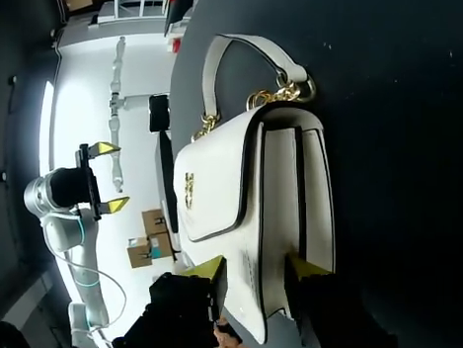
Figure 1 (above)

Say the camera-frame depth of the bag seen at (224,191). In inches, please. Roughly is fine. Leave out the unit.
4
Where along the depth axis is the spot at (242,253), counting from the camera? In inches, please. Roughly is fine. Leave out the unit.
4
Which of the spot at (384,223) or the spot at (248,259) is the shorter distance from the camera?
spot at (384,223)
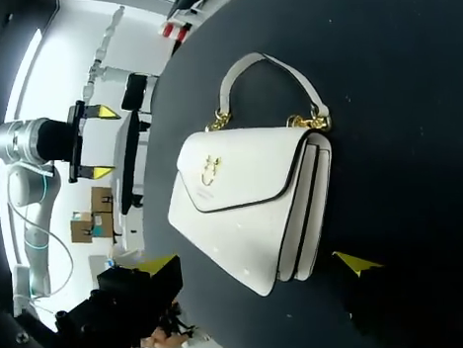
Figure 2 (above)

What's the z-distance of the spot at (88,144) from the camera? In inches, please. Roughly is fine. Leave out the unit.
87
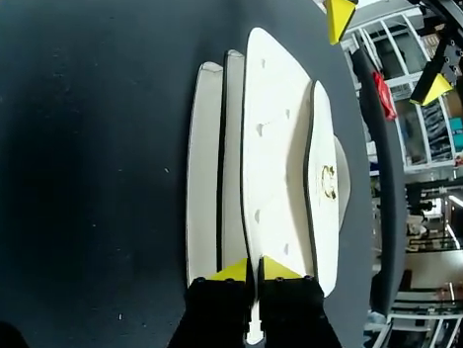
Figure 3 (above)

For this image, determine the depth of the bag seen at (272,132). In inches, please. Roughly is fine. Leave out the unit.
5
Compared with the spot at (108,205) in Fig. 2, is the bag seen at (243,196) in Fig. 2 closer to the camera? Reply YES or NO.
YES.
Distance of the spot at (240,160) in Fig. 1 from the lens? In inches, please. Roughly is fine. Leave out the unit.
4
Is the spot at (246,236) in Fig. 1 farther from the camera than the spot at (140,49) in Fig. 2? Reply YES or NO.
NO.
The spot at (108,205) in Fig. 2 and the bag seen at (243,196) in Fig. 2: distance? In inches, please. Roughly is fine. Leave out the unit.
100
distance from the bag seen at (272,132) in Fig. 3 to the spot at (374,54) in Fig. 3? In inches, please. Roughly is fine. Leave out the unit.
135
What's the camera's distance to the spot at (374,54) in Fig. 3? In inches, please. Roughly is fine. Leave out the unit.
86
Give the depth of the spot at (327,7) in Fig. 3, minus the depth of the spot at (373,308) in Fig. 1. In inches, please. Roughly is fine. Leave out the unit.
1
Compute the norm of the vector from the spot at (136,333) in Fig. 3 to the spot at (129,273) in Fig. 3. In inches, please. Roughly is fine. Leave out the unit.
2
